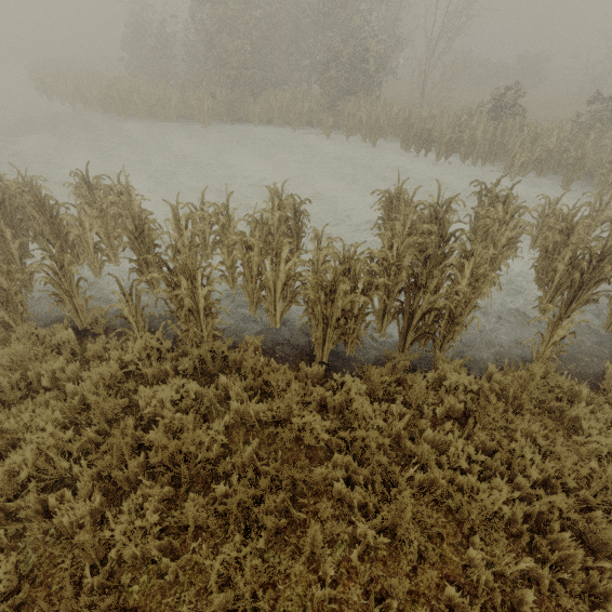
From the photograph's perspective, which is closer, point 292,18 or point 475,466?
point 475,466

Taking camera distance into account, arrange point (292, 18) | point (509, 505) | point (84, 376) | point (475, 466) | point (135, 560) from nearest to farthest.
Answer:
point (135, 560) → point (509, 505) → point (475, 466) → point (84, 376) → point (292, 18)

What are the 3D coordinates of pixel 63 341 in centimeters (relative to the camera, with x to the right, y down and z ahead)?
(-414, 61, 582)

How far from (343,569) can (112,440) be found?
291 centimetres

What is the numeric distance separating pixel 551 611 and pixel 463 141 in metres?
16.4

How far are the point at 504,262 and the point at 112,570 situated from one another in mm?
7547

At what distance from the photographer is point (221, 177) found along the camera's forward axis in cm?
1378

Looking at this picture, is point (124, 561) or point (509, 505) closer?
point (124, 561)

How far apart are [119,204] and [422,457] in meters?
8.00

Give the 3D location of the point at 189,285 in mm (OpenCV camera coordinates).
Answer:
(-1771, -295, 5243)

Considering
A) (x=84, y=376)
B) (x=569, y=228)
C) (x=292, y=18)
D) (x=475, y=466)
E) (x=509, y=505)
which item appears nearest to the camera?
(x=509, y=505)

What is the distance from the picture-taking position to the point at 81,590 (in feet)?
10.8

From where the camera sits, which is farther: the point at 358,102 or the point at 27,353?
the point at 358,102

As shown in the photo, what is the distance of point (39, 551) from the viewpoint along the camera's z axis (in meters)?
3.53

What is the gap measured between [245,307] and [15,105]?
29.7 metres

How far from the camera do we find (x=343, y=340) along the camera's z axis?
5891mm

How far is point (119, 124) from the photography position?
20360mm

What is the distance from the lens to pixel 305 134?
19.8 meters

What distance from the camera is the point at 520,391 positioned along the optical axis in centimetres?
517

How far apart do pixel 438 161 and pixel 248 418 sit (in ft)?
50.2

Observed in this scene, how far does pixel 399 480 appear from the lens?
411 cm

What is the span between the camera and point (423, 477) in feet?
13.6
